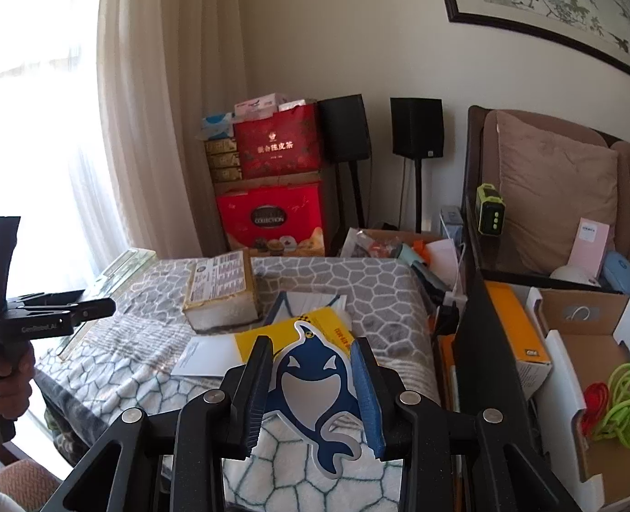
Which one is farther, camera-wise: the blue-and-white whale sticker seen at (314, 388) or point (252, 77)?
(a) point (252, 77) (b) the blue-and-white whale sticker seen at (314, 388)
a
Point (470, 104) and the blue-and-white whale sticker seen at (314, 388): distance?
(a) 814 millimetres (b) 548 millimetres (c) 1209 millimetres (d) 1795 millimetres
c
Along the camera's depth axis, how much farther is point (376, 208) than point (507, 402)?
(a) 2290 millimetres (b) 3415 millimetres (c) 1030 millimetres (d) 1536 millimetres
c
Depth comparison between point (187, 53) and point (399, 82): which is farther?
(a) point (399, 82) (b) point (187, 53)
a
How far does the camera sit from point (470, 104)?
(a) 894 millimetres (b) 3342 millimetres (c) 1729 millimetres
a
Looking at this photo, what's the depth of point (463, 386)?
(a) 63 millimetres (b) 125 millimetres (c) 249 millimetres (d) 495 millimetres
c
